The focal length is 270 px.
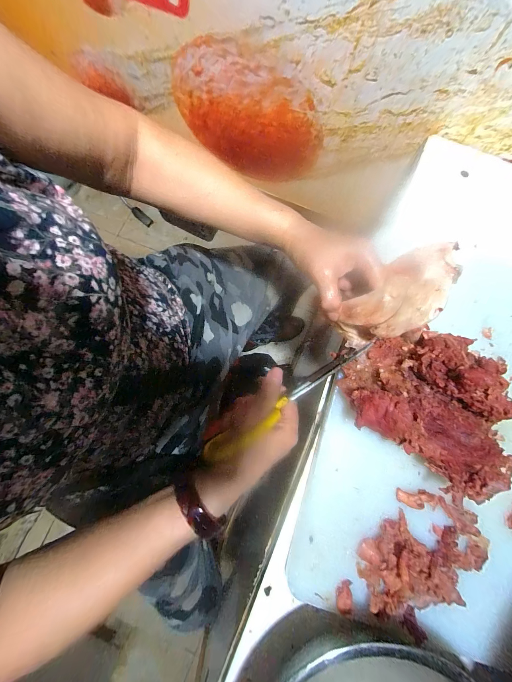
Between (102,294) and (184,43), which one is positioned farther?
(184,43)

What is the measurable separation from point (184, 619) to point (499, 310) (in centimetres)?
68.1

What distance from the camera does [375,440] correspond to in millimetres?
338

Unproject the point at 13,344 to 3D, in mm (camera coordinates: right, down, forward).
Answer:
(-149, 2, 163)

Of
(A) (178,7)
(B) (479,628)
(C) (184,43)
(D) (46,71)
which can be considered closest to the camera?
(D) (46,71)

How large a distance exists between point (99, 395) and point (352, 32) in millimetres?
591

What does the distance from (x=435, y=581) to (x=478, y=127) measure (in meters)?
0.651

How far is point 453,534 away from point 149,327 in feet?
1.457

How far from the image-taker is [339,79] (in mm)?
447

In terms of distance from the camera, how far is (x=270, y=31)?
427mm

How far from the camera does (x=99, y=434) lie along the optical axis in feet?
0.910

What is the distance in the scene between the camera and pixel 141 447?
35.7 cm

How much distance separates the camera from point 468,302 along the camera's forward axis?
1.245ft

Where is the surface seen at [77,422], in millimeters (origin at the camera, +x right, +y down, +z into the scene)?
(-129, 59, 191)

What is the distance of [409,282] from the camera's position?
0.255 m

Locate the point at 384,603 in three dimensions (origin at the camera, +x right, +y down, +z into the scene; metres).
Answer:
(0.141, 0.291, 0.293)

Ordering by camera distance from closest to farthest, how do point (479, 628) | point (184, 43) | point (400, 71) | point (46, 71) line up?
point (46, 71), point (479, 628), point (400, 71), point (184, 43)

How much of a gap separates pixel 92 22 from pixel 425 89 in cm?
65.2

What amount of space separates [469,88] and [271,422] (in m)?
0.562

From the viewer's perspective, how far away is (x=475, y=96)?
1.305 feet

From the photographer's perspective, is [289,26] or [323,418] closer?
[323,418]

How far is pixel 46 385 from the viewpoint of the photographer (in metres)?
0.177

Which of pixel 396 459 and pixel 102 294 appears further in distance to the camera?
pixel 396 459
